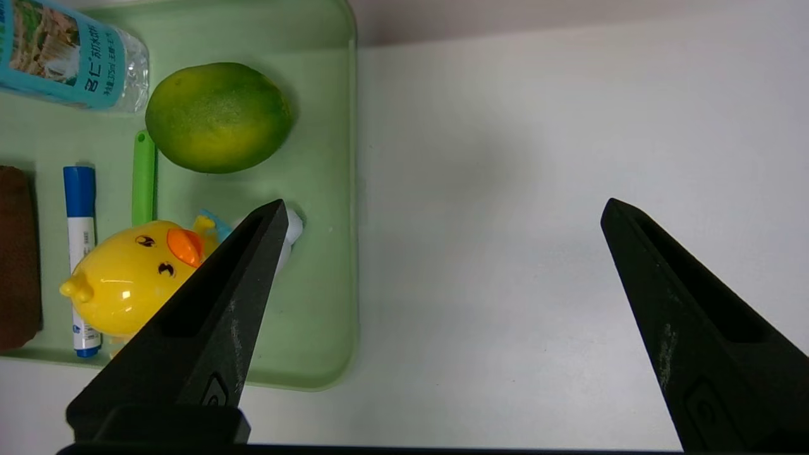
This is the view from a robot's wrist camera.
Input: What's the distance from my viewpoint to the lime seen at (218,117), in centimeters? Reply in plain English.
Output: The distance from the camera to the lime seen at (218,117) is 23.1 cm.
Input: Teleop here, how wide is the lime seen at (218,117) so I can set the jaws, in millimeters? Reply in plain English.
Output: The real width of the lime seen at (218,117) is roughly 83 mm.
